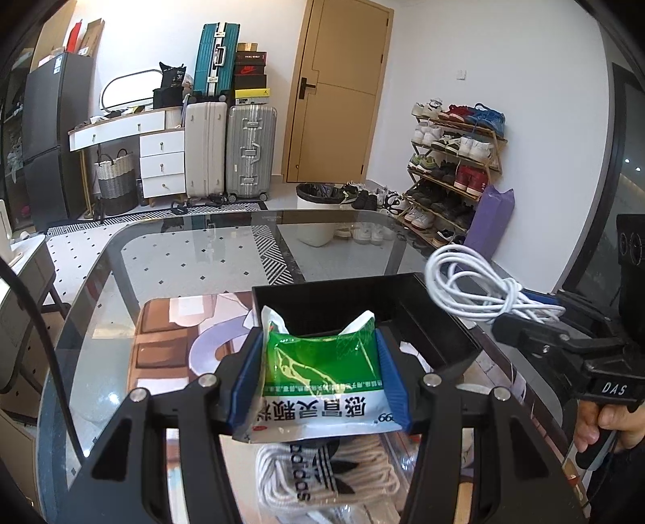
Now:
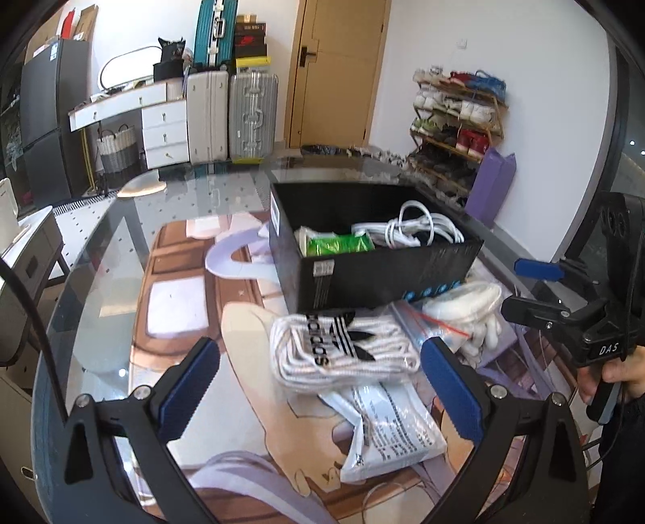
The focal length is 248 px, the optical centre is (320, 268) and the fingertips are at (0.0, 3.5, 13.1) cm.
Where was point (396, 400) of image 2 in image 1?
[374, 514]
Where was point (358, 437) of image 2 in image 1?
out of view
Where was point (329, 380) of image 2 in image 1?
[311, 508]
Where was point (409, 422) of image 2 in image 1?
out of view
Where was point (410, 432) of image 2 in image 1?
out of view
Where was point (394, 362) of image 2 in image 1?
[374, 491]
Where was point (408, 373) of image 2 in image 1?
[387, 496]
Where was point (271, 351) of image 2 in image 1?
[257, 481]
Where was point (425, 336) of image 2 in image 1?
[407, 457]
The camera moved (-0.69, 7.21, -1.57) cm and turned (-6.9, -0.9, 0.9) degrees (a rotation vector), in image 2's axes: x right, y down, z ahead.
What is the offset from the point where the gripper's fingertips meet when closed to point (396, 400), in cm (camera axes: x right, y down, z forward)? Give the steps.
Match in image 1: (374, 514)
Lens distortion: too large to triangulate
Depth by eye ≈ 13.7 cm
Right of the camera ≈ 4.8 cm
Down from the camera ≈ 8.5 cm
From the fingertips = (right, down, depth) - fingertips = (4.8, 8.5, 13.7) - (0.0, 3.5, 13.1) = (4.8, 5.0, 0.6) cm
Between the fingers? no
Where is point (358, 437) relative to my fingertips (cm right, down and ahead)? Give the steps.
Match in image 1: out of view, so can't triangulate
Depth by eye ≈ 11.4 cm
Right of the camera ≈ 2.1 cm
Down from the camera ≈ 9.5 cm
From the fingertips = (right, down, depth) - fingertips = (2.1, 9.5, 11.4) - (0.0, 3.5, 13.1) = (2.1, 6.0, -1.7) cm
Between the fingers? no
